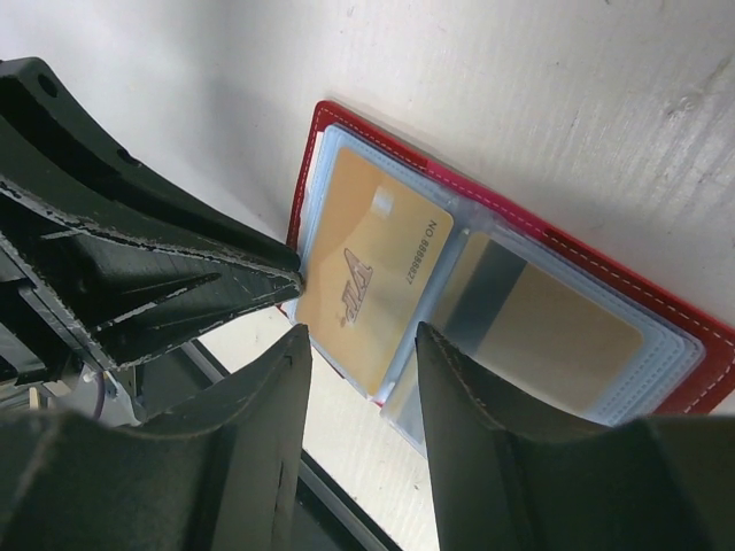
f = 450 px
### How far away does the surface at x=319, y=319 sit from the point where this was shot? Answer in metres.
Looking through the camera, the surface at x=319, y=319 is about 0.196 metres away.

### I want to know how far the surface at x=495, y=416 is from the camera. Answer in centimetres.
From where the picture was taken, the surface at x=495, y=416 is about 7.5 centimetres away.

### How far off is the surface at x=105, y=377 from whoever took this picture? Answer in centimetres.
In camera coordinates, the surface at x=105, y=377 has a depth of 47.0 centimetres.

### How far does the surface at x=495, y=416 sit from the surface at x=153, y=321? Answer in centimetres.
Taking depth into account, the surface at x=153, y=321 and the surface at x=495, y=416 are 15.4 centimetres apart.

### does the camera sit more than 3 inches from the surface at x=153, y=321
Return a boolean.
true

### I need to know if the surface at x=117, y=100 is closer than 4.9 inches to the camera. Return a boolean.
false

